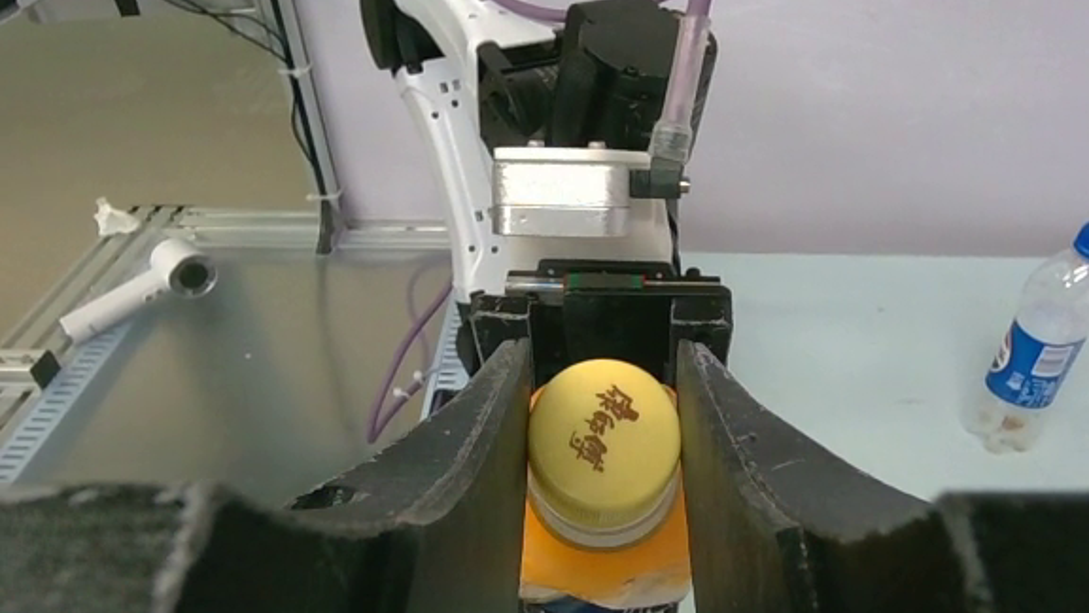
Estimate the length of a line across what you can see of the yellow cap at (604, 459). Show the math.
Actual span ≈ 3.7 cm
Opposite edges: (604, 360), (604, 545)
Span in the image = 545 - 360 = 185 px
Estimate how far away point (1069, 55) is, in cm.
82.4
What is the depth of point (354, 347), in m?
0.779
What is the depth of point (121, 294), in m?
0.781
